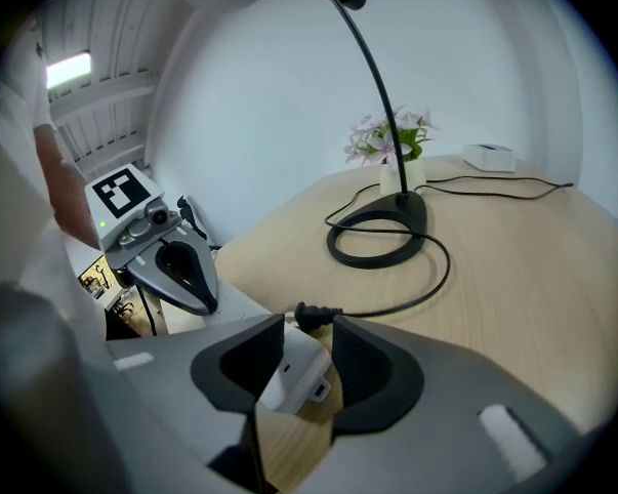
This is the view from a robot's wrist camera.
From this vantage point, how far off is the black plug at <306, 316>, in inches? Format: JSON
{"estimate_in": 5.1}

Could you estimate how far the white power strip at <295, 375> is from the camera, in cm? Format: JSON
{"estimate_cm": 9.2}

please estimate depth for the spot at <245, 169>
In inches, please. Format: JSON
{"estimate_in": 45.2}

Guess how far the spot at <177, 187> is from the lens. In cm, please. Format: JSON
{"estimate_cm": 204.9}

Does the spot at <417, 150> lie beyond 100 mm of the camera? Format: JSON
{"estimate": true}

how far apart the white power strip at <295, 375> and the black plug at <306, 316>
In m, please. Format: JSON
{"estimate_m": 0.049}

